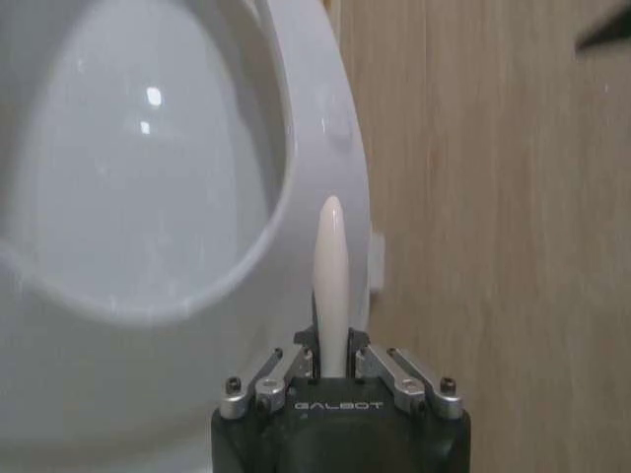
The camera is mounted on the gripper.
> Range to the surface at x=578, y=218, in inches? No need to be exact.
16 inches
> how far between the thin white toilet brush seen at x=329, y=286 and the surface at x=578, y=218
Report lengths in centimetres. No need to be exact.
41 centimetres
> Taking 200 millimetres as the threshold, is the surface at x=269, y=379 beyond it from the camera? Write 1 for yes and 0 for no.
0
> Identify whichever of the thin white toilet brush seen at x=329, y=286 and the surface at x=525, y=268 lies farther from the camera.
the surface at x=525, y=268
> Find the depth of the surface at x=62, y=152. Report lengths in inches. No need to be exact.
10 inches
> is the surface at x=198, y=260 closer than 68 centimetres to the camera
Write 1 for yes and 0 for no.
1
